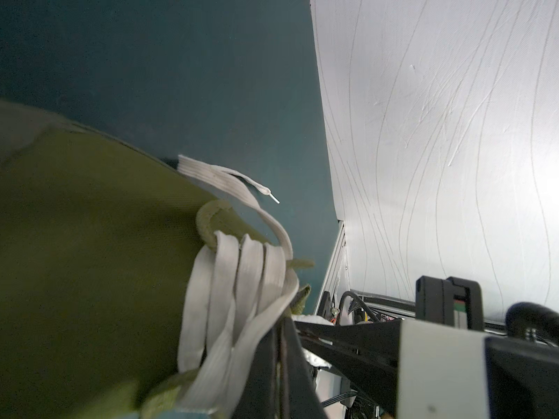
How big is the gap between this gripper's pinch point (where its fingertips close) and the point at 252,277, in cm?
2.4

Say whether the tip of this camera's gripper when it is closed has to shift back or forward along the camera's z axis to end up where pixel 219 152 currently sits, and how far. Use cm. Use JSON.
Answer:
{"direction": "forward", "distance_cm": 9.1}

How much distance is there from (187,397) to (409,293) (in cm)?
73.6

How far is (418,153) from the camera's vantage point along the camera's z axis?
47.9 centimetres

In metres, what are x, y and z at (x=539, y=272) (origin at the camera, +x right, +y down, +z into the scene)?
(0.556, 0.126, 0.510)

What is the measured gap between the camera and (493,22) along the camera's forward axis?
0.344 meters

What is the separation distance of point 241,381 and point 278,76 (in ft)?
0.920

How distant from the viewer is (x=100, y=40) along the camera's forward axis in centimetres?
11.2

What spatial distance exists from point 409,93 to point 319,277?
368 millimetres

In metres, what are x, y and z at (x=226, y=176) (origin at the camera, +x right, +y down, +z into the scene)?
(-0.042, -0.024, 0.185)

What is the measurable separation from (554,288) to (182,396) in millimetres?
771

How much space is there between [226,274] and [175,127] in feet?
0.336

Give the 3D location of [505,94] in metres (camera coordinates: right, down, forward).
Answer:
(0.366, -0.176, 0.380)

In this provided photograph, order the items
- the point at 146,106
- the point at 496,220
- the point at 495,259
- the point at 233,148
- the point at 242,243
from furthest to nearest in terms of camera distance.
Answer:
the point at 495,259 → the point at 496,220 → the point at 233,148 → the point at 146,106 → the point at 242,243

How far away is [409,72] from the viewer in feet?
1.364

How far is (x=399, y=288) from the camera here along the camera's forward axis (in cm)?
68.4

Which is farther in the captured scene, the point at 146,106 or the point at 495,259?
the point at 495,259

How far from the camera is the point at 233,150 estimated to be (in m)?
0.204

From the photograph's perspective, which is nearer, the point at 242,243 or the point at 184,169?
the point at 242,243

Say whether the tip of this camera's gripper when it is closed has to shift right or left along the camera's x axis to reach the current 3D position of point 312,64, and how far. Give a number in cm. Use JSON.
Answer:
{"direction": "right", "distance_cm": 5.5}

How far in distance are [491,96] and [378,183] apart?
0.764 ft

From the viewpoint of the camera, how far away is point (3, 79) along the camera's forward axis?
85mm

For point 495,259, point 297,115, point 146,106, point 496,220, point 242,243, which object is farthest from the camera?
point 495,259

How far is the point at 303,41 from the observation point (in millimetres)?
341

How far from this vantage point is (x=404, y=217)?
1.852 ft

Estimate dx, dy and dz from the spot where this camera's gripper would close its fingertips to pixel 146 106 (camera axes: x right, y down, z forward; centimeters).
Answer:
(-7.6, -10.5, 3.8)
